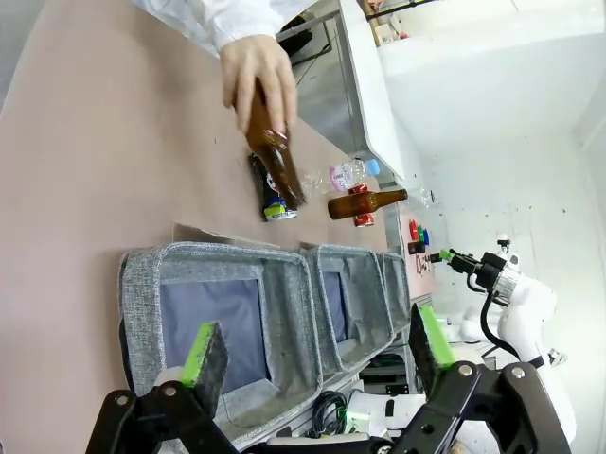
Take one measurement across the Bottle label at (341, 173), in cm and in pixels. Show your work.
Real size ≈ 5.5 cm
Edge pixels: (340, 164), (343, 190)
Apparent size = sqrt((343 - 340)^2 + (190 - 164)^2) = 26 px
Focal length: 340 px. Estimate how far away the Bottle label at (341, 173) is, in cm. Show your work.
Depth = focal length * real size / apparent size = 340 * 5.5 / 26 = 71.9 cm
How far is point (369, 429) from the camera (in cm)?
94.6
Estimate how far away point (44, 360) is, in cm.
23.5
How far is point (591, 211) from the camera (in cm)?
253.6
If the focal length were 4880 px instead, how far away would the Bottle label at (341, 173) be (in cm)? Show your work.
Depth = focal length * real size / apparent size = 4880 * 5.5 / 26 = 1032.3 cm
